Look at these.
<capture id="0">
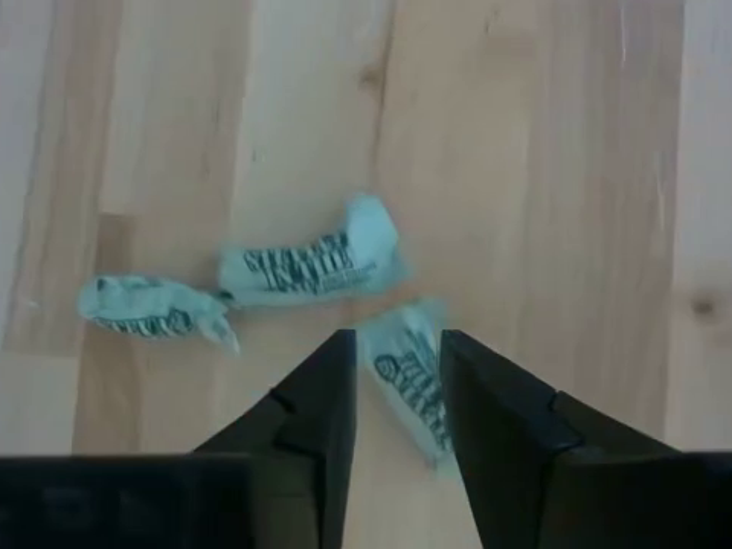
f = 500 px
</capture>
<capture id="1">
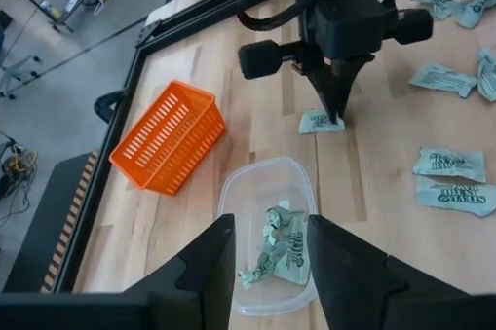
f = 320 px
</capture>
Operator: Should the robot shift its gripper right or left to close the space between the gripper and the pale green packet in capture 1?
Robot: Right
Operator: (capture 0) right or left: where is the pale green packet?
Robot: Left
